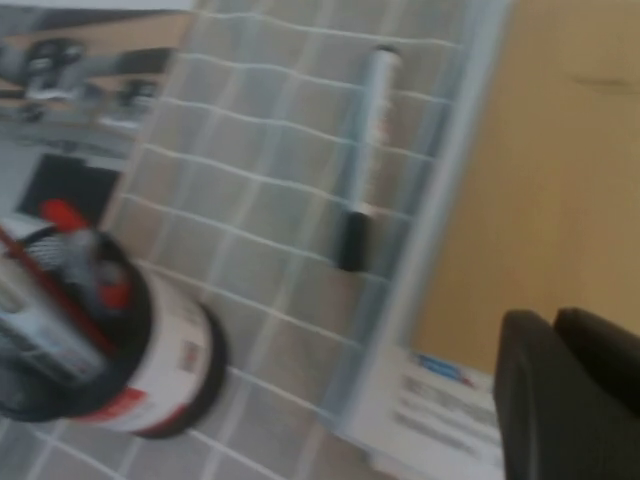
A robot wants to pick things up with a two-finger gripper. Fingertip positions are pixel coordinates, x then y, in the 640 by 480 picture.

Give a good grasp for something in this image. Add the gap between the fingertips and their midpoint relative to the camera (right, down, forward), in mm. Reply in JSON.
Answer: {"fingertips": [[341, 152], [404, 153]], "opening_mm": 38, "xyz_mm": [36, -56, 362]}

